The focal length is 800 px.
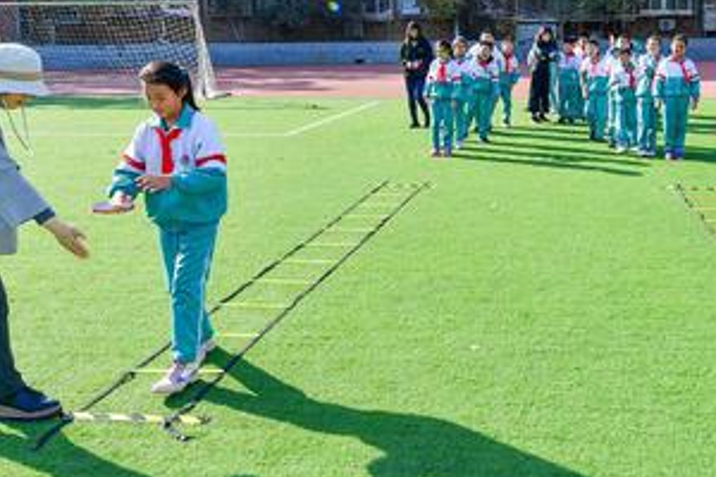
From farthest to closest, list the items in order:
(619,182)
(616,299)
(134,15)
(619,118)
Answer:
(134,15)
(619,118)
(619,182)
(616,299)

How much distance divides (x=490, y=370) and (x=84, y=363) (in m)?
2.43

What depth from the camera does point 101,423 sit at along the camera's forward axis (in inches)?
180

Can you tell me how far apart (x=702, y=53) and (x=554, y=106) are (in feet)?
62.3

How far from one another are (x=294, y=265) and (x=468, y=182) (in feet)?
11.9

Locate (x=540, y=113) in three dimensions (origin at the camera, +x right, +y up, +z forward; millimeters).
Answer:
(3691, 2519, 15698)

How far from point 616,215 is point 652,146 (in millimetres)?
3927

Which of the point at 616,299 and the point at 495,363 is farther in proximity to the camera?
the point at 616,299

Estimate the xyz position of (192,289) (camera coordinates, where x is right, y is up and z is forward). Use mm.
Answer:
(-866, -256, 4718)

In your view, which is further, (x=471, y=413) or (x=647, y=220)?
(x=647, y=220)

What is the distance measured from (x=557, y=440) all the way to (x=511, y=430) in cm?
24

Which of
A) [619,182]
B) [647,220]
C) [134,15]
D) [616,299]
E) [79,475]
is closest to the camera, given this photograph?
[79,475]

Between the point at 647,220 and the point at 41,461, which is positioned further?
the point at 647,220

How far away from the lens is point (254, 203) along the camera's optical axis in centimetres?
943

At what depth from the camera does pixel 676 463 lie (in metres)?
3.63

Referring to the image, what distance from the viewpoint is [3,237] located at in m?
4.25

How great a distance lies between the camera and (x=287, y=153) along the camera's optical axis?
41.8ft

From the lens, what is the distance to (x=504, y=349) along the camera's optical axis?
4.99 m

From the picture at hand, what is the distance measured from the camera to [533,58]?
15.0 metres

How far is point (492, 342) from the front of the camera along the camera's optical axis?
16.8ft

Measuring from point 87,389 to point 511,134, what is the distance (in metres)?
10.3

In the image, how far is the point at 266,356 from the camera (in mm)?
5245

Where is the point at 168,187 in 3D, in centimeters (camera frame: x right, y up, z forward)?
(-95, 29, 443)
